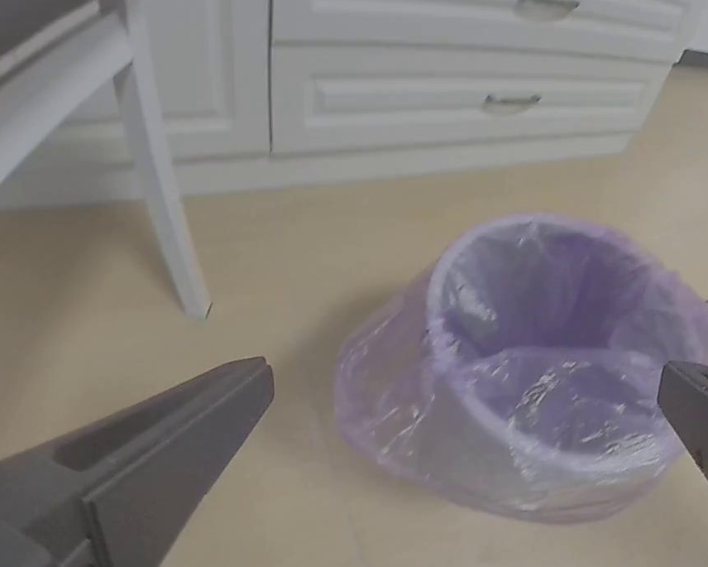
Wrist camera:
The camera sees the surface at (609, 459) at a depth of 233 mm.
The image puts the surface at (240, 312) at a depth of 573 mm.
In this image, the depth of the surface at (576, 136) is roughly 764 mm.
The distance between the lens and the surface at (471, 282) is 374 mm.
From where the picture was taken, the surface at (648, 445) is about 233 mm away.
